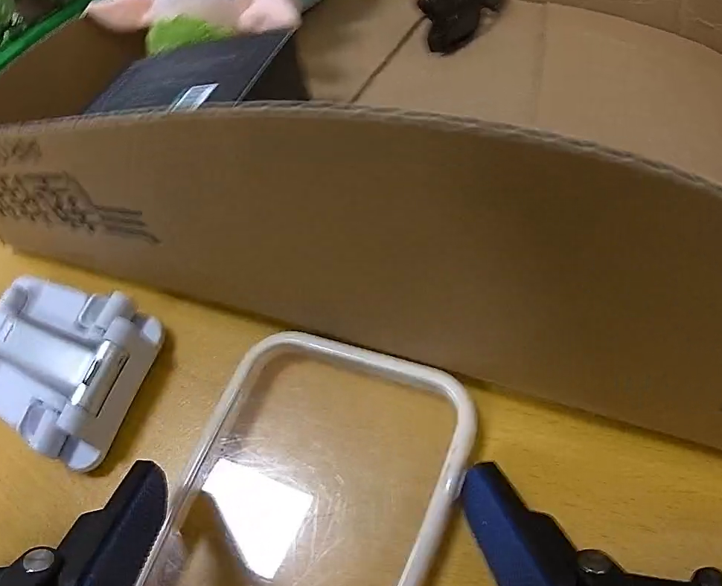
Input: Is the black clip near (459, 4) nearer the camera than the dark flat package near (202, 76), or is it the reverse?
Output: The dark flat package.
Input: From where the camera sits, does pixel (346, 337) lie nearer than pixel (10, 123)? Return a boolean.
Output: True
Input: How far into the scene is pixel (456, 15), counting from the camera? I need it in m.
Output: 0.243 m.
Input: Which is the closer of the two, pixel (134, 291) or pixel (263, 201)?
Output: Pixel (263, 201).
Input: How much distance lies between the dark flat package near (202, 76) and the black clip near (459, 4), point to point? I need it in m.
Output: 0.177 m.
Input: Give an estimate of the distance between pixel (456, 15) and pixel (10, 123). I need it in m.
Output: 0.271 m.
